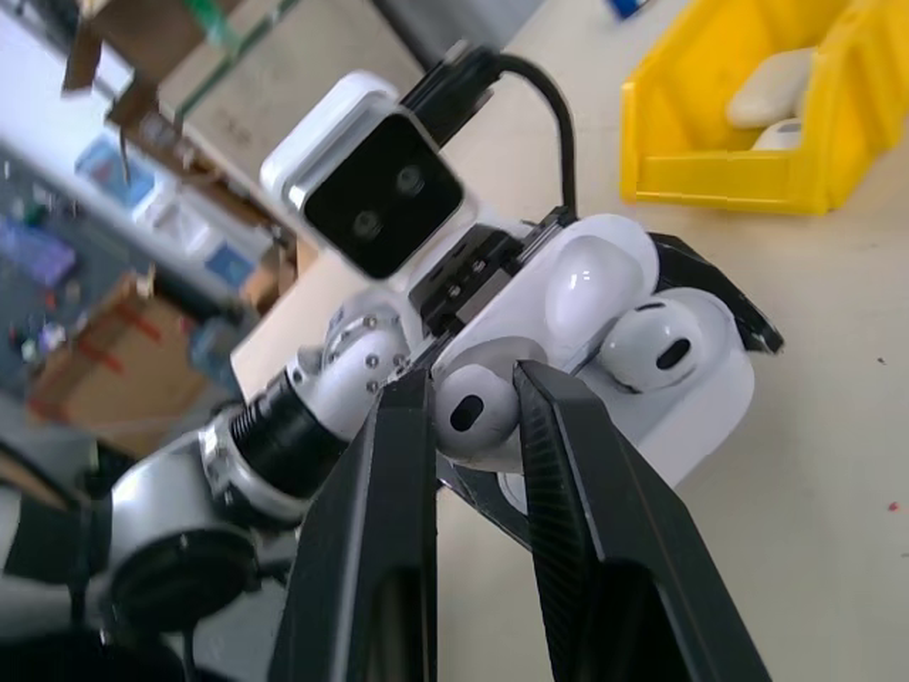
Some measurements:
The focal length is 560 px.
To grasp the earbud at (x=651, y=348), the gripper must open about 21 millimeters.
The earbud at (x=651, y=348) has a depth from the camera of 117 millimeters.
